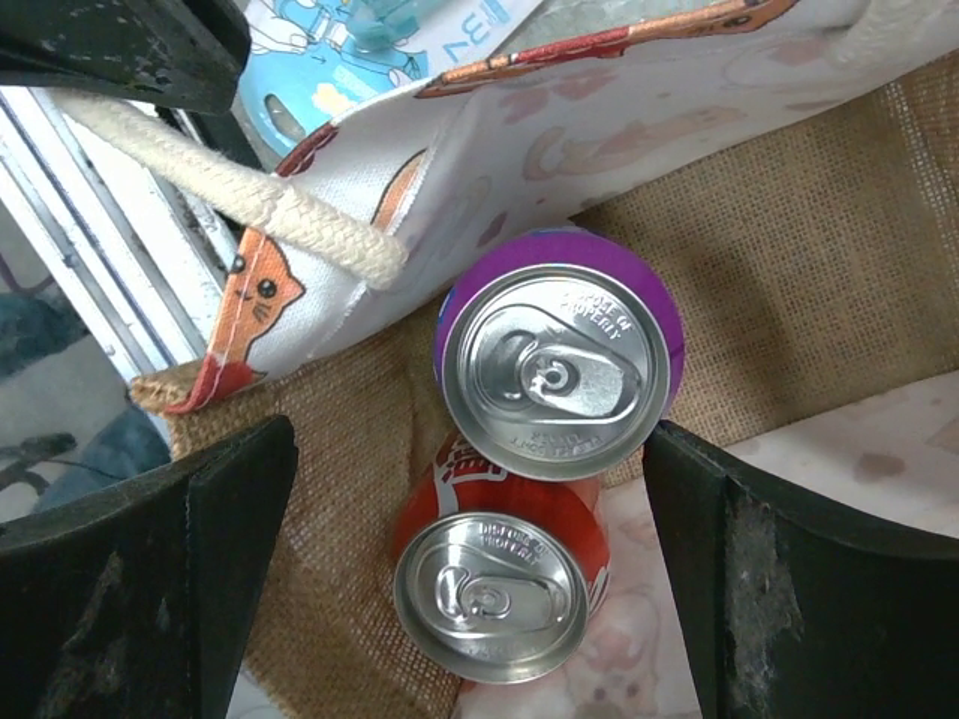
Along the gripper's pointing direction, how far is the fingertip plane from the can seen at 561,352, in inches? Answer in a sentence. Along the tool axis, the can seen at 561,352 sits beyond the tool tip by 0.3 inches.
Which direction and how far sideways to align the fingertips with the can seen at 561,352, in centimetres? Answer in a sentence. Taken left-right from the claw, the can seen at 561,352 is located 2.0 centimetres to the right.
